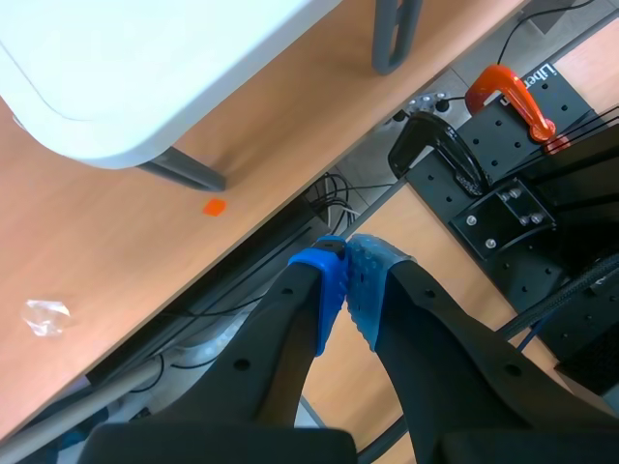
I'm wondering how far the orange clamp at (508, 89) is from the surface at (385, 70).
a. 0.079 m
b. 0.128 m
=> b
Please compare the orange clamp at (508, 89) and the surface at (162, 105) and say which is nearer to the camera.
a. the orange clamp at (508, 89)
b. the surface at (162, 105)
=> b
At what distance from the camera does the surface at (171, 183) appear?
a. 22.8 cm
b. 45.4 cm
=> b
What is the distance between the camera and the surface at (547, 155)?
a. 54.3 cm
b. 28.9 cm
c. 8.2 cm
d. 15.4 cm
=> b
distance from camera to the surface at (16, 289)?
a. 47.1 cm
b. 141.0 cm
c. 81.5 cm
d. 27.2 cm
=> a
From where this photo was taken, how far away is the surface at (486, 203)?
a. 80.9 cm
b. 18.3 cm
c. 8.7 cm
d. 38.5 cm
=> d
